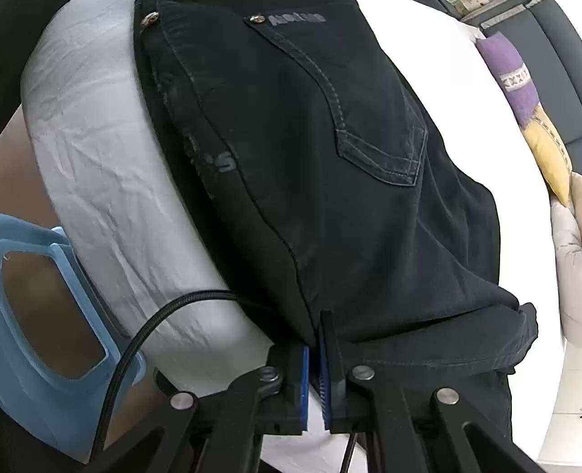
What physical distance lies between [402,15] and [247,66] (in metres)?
0.406

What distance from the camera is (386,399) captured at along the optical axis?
6.4cm

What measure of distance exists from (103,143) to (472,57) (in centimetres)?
91.9

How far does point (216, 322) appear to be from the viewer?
0.107m

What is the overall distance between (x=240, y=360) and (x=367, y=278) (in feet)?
0.244

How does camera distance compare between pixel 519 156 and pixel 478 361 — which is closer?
pixel 478 361

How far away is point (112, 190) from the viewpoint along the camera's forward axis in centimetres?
9.8

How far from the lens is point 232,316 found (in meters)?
0.109

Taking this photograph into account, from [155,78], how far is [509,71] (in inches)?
47.20

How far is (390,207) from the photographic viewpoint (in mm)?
144

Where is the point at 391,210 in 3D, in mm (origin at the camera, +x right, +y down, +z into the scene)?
(55, -14, 144)

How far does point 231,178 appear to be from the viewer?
0.107 metres

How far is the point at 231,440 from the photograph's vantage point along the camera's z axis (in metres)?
0.051

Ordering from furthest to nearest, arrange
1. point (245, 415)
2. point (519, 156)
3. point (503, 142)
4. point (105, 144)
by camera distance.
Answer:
1. point (519, 156)
2. point (503, 142)
3. point (105, 144)
4. point (245, 415)

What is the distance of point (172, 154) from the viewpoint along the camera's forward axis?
105 mm

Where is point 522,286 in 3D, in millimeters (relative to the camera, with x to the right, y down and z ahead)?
(409, 86, 359)

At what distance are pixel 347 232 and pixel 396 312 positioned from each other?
0.054 metres

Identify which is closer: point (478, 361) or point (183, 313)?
point (183, 313)

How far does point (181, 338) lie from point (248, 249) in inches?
1.90

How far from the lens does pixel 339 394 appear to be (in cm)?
7.3

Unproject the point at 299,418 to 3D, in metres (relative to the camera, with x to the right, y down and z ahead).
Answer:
(0.002, 0.050, 0.065)

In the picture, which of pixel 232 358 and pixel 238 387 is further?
pixel 232 358

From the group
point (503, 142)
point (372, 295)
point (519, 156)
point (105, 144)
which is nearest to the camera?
point (105, 144)
